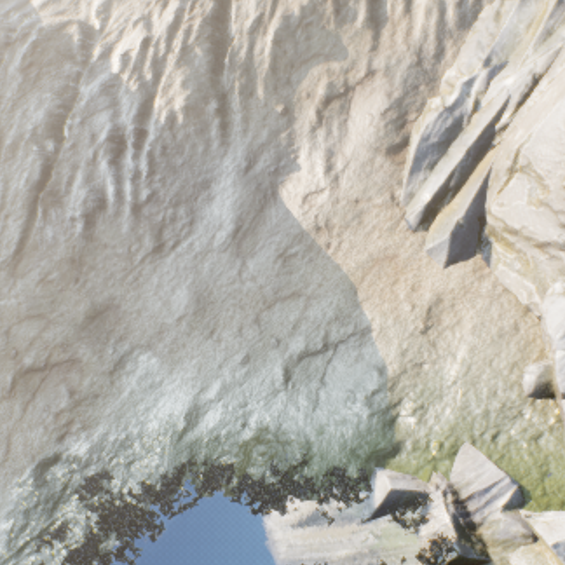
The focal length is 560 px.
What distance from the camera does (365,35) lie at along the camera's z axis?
91.0ft

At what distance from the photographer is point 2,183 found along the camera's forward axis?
3318cm

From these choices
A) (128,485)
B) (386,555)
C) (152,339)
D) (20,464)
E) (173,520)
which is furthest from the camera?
(152,339)

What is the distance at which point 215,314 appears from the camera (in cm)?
2261

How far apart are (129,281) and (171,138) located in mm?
8435

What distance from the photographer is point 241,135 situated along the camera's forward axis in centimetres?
2839

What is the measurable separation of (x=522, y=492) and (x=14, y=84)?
40.8m

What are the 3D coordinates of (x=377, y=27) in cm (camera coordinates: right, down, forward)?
(447, -1210, 2770)

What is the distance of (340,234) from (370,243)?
5.01 ft

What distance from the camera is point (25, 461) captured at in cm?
2064

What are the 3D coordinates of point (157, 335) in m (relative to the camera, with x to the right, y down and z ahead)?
(-5.32, 2.33, 23.33)

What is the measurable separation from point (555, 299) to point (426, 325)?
12.9 ft

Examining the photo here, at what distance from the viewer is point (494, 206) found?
17932mm

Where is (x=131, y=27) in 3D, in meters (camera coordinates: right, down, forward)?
(-10.15, -16.88, 38.01)

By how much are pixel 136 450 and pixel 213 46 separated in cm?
2389

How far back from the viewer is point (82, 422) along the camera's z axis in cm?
2090

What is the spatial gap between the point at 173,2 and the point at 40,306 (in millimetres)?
22898

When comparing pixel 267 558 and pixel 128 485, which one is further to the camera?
pixel 128 485

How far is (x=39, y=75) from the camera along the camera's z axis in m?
38.8

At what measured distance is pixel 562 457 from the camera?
12.5 metres

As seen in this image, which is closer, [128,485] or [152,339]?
[128,485]

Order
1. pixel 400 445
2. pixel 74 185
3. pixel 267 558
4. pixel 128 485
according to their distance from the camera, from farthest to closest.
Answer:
pixel 74 185
pixel 128 485
pixel 400 445
pixel 267 558
